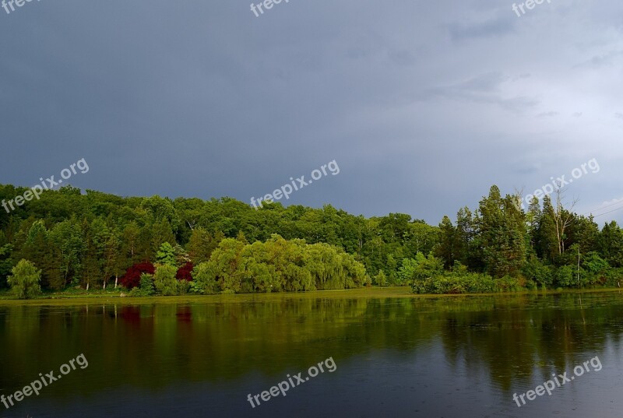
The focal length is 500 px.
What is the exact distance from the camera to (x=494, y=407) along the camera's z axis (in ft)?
33.1

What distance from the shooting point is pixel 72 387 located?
12938 mm

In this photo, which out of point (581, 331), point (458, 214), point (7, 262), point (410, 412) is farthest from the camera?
point (7, 262)

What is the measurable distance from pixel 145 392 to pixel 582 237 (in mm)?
55937

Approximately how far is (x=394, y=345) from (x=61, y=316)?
24.8 metres

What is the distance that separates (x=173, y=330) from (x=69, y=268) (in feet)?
181

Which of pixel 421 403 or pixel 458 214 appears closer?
pixel 421 403

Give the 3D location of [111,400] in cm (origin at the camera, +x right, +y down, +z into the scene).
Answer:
(-459, 440, 1143)

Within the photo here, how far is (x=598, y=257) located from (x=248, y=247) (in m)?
39.8

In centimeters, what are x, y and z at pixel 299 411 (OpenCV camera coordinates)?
(-25, 424, 1041)

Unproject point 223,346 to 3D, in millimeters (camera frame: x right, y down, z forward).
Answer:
(-3271, 5101, 18406)

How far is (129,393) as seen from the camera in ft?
39.4

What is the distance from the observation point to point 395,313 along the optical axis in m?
29.9

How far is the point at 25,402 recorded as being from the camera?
11.6 metres

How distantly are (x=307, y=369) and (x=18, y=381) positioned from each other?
7.94 m

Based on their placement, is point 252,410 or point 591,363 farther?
point 591,363

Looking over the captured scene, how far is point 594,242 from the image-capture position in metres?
55.0

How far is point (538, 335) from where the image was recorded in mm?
19031

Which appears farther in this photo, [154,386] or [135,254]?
[135,254]

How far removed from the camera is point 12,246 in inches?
2744

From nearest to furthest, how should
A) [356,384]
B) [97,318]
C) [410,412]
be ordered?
[410,412] < [356,384] < [97,318]

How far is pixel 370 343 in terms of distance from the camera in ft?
60.6

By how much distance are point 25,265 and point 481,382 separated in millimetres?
59212
